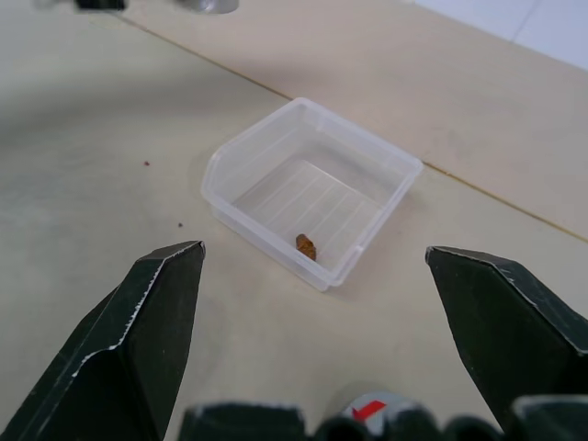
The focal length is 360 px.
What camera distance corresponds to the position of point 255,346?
0.174m

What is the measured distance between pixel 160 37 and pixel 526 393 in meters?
0.413

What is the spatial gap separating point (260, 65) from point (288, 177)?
0.164m

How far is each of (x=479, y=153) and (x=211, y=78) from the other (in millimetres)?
256

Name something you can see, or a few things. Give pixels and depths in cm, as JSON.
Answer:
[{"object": "lid", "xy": [368, 407], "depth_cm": 15.2}]

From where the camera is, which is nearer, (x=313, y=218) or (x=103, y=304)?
(x=103, y=304)

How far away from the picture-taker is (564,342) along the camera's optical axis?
0.058 metres

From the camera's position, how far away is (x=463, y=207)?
272mm

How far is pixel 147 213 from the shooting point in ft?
0.712

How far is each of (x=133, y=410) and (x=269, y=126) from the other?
0.223m

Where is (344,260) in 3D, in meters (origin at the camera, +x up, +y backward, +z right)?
(-0.023, -0.209, 0.031)

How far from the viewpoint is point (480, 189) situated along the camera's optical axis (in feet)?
0.957

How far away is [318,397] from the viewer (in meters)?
0.163

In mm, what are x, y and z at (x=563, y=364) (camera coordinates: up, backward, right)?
(-24, -59, 45)

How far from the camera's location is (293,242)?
22.2cm

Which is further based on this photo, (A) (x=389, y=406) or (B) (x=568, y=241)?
(B) (x=568, y=241)

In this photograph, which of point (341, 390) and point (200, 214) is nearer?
point (341, 390)

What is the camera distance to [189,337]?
0.089 meters
